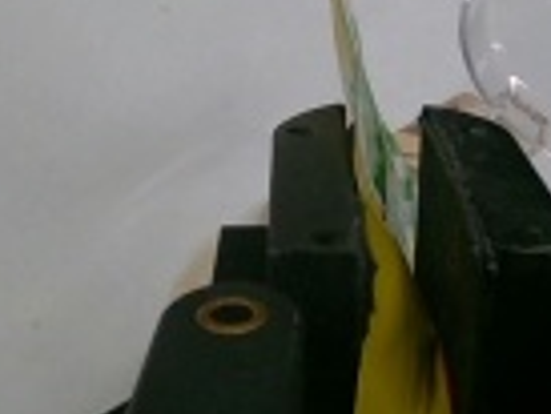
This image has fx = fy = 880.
In terms of depth, which comes first from the camera: point (50, 166) or point (532, 62)? Answer in a sentence.
It looks like point (532, 62) is nearer.

Work out how far point (102, 90) is from the camera's viewpoint. Tell me briefly.
Close to 30.0 cm.

Find the depth of point (368, 14). Tell me briefly.
Somewhere near 35.1 cm.

